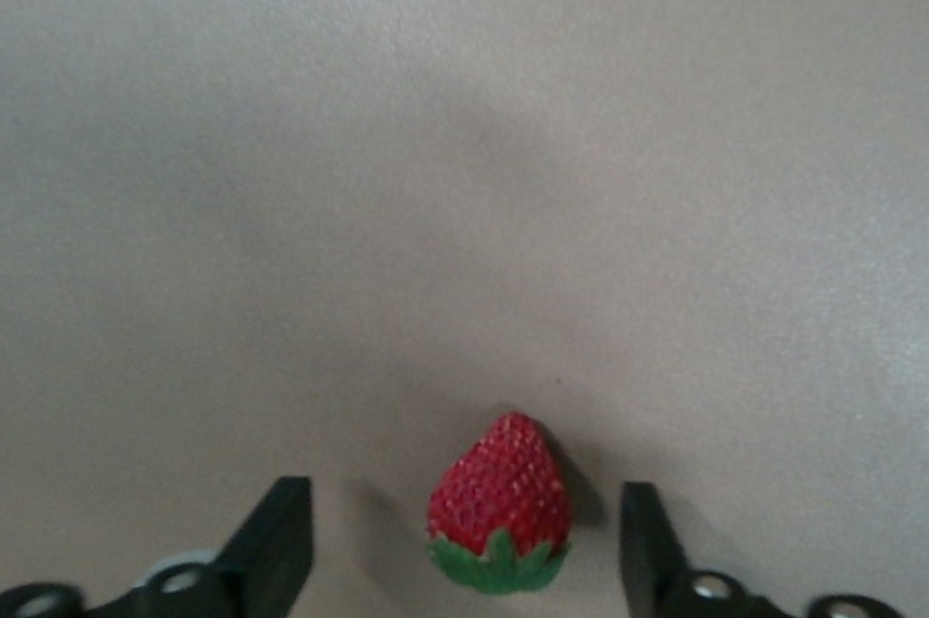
The strawberry has a width of 29 mm.
